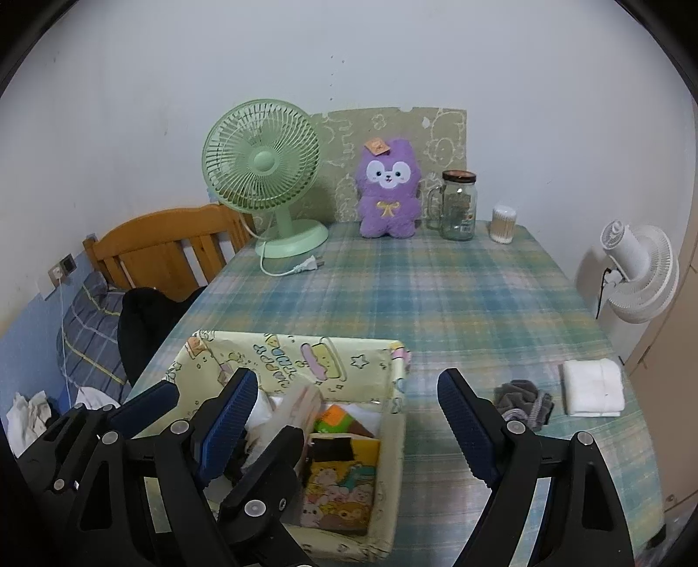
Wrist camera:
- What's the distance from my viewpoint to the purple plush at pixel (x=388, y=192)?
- 51.5cm
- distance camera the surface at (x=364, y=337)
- 34.6cm
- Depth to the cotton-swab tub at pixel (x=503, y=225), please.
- 48.9cm
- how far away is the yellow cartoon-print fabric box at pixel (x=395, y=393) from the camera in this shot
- 16.5cm
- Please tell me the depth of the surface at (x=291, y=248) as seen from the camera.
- 55.7cm
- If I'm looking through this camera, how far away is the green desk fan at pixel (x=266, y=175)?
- 41.1cm
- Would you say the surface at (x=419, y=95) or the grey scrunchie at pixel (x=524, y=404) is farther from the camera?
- the surface at (x=419, y=95)
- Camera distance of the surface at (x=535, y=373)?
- 25.5cm
